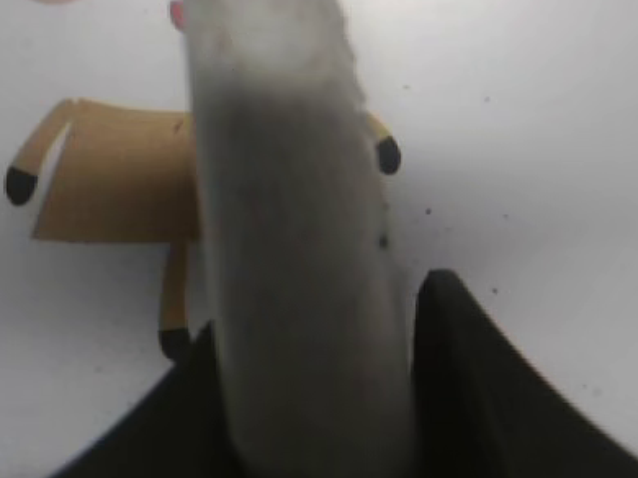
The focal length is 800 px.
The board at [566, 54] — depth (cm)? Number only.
13.8
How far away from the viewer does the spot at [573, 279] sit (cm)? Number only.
14.7
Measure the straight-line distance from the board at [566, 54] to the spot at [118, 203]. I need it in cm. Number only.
8.4
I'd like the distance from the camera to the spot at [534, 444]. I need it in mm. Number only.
77
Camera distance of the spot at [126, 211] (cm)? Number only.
14.5
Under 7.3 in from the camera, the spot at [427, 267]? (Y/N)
Y
